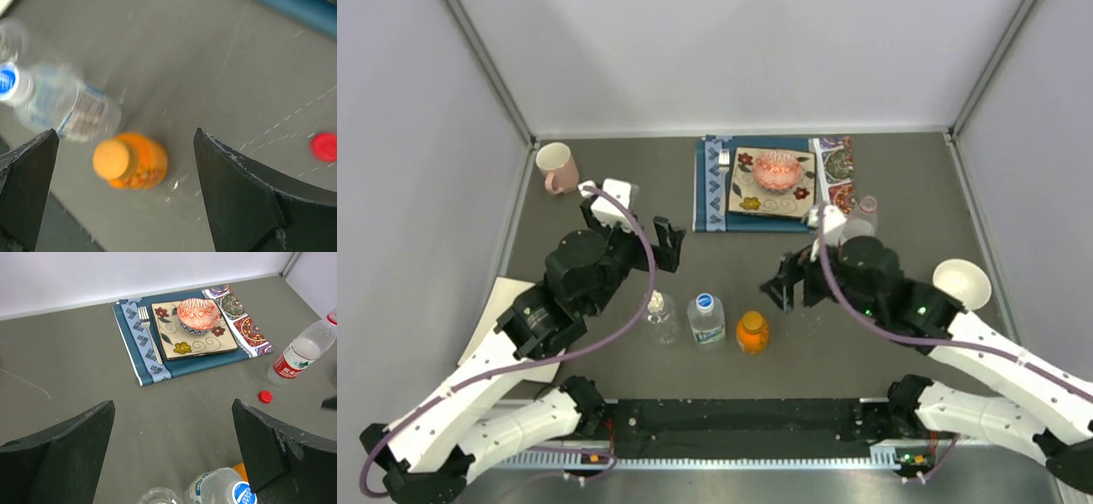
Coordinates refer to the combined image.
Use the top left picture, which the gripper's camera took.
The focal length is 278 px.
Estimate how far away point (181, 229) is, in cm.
33.6
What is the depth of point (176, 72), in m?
0.39
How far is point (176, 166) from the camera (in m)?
0.36
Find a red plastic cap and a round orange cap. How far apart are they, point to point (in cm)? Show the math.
Red plastic cap: pixel (328, 146), depth ≈ 30.0 cm
Round orange cap: pixel (112, 160), depth ≈ 26.1 cm
Gap across the image ≈ 23.4 cm
Depth gap = 30.0 - 26.1 = 3.9 cm
Straight-line distance = sqrt(gap across the image^2 + depth gap^2) = sqrt(23.4^2 + 3.9^2) = 23.7 cm
